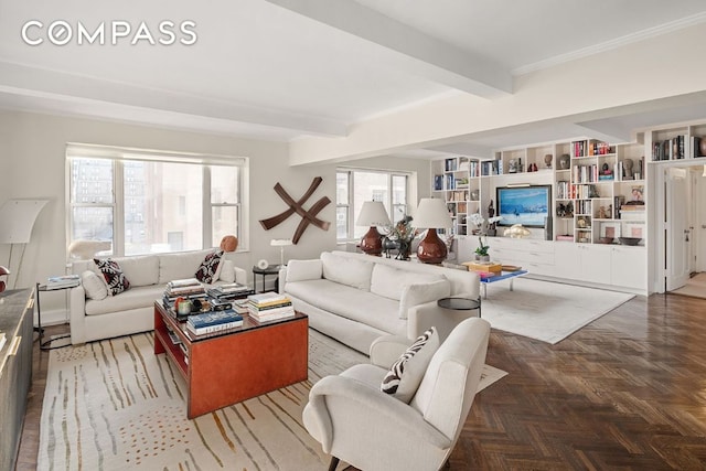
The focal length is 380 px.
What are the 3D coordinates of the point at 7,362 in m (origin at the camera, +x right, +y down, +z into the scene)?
(-1.58, 0.58, 1.74)

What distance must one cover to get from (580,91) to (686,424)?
2.43 metres

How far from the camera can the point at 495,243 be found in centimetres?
778

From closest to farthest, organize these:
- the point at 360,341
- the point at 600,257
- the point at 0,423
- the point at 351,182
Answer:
the point at 0,423 < the point at 360,341 < the point at 600,257 < the point at 351,182

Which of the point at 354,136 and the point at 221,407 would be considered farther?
the point at 354,136

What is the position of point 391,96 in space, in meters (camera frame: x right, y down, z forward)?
(0.40, -1.48, 4.06)

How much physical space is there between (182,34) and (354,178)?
5.41 meters

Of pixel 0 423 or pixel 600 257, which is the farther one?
pixel 600 257

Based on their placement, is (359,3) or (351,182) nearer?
(359,3)

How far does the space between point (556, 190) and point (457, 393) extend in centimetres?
671

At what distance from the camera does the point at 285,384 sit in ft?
9.55

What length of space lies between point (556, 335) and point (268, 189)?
462cm

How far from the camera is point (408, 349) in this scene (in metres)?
2.08

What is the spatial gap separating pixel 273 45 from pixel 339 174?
4898 millimetres

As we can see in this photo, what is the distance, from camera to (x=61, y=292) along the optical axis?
461 centimetres

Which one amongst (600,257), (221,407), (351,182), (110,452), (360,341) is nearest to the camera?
(110,452)

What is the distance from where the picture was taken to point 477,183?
27.8ft

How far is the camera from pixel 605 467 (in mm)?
2012

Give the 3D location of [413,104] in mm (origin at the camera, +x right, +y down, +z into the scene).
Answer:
(675, -1474, 4293)

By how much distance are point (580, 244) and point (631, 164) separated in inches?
57.9

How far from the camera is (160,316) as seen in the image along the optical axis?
11.8 ft

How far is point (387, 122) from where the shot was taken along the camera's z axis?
185 inches

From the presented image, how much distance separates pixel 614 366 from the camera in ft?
10.7
